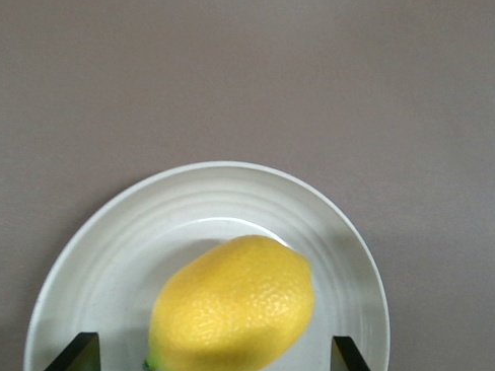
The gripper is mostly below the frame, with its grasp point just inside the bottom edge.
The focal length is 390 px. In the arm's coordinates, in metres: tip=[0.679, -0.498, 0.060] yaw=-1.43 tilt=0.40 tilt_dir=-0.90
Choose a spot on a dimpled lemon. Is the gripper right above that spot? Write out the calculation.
Dimpled lemon: at (238, 305)
Going straight down, the gripper lands at: (214, 353)
Gap right in the image ≈ 0.010 m
Gap up in the image ≈ 0.020 m
Image right, in the arm's axes = (cos(yaw), sin(yaw)) = (cos(-1.43), sin(-1.43)) = (0.140, -0.990)
Image up, in the arm's axes = (-sin(yaw), cos(yaw)) = (0.990, 0.140)
Move = gap right · image right + gap up · image up = 0.010 · (0.140, -0.990) + 0.020 · (0.990, 0.140) = (0.021, -0.007) m
Target = tip + move = (0.679, -0.498) + (0.021, -0.007) = (0.700, -0.505) m
Distance to move = √(0.021² + (-0.007)²) = 0.022 m
Lined up (within 0.02 m)? 0.022 ≥ 0.02, so no
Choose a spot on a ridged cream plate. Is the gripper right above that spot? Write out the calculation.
Ridged cream plate: at (105, 280)
Going straight down, the gripper lands at: (214, 353)
Gap right in the image ≈ -0.043 m
Gap up in the image ≈ 0.029 m
Image right, in the arm's axes = (cos(yaw), sin(yaw)) = (cos(-1.43), sin(-1.43)) = (0.140, -0.990)
Image up, in the arm's axes = (-sin(yaw), cos(yaw)) = (0.990, 0.140)
Move = gap right · image right + gap up · image up = -0.043 · (0.140, -0.990) + 0.029 · (0.990, 0.140) = (0.023, 0.047) m
Target = tip + move = (0.679, -0.498) + (0.023, 0.047) = (0.702, -0.451) m
Distance to move = √(0.023² + 0.047²) = 0.052 m
Lined up (within 0.02 m)? 0.052 ≥ 0.02, so no
